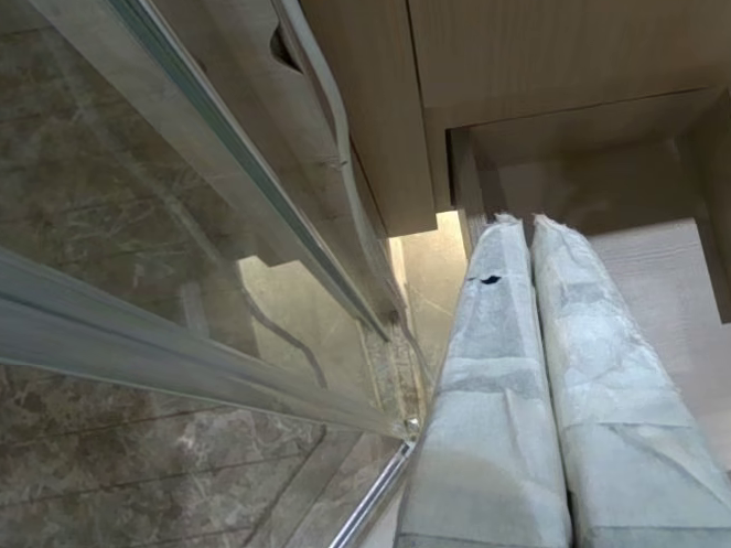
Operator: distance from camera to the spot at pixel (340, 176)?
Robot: Looks like 507 millimeters.
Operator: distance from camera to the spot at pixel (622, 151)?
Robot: Looks like 750 millimeters.
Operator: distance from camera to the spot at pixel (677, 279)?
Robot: Looks like 712 millimeters.
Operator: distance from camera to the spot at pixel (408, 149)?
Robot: Looks like 599 millimeters.
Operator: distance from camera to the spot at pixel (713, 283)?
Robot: Looks like 705 millimeters.
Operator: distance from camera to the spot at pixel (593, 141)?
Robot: Looks like 726 millimeters.
